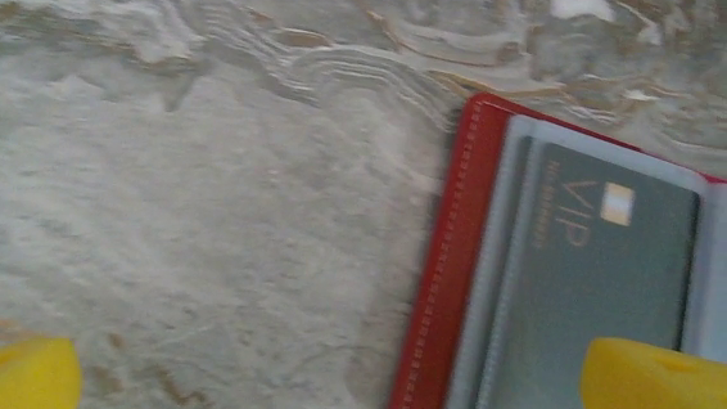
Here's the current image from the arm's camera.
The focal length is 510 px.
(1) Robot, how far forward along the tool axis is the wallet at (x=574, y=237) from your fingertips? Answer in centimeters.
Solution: 5.2 centimeters
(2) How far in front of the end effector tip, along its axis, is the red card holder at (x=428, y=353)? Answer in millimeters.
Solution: 36 millimeters
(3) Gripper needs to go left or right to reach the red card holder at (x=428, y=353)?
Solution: right
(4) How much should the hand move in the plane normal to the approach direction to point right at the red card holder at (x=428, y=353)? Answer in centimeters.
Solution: right by 2.8 centimeters, down by 3.2 centimeters
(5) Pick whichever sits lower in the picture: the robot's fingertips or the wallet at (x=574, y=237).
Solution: the robot's fingertips
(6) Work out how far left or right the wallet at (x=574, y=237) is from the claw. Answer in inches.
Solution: right by 2.7 inches
